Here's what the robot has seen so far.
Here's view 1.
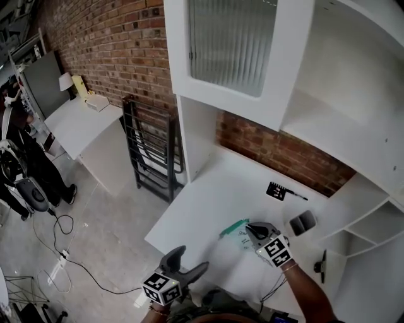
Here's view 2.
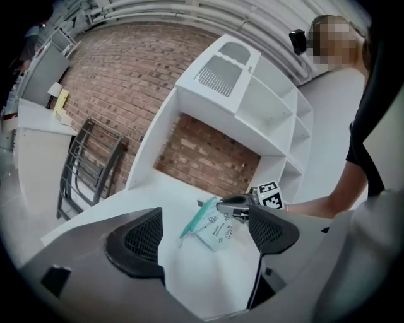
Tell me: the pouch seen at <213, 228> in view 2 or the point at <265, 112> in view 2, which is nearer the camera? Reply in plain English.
The pouch seen at <213, 228> in view 2 is nearer the lens.
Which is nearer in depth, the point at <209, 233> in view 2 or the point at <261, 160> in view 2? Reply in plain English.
The point at <209, 233> in view 2 is closest.
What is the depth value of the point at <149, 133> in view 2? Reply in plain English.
0.354 meters.
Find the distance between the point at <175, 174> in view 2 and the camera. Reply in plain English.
Around 0.684 meters.
